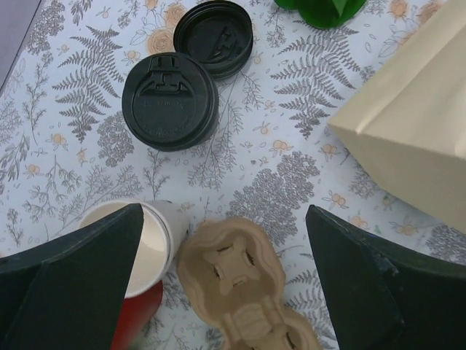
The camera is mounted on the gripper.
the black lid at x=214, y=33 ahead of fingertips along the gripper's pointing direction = 26.7cm
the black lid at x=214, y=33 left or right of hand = left
